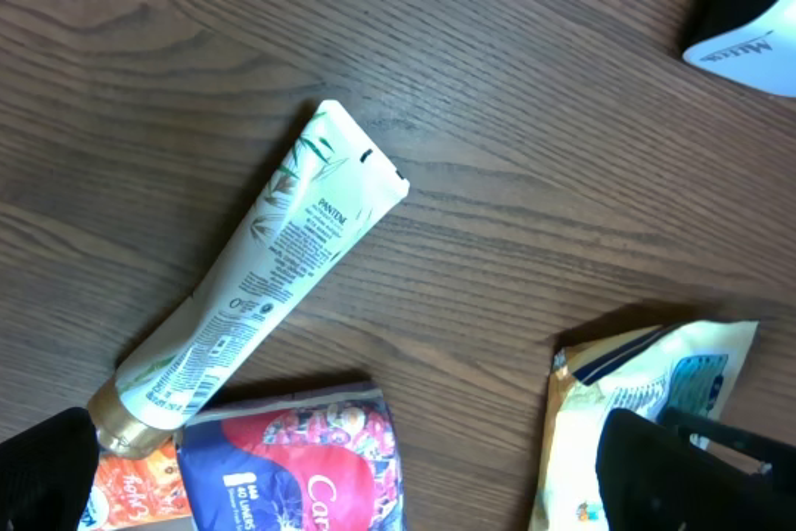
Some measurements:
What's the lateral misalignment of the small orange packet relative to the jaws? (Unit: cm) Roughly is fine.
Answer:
left by 12 cm
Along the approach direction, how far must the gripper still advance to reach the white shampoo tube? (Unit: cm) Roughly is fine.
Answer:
16 cm
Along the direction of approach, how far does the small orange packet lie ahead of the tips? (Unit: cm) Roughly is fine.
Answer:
12 cm
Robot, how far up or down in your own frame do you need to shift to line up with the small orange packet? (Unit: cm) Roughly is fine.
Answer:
down by 17 cm
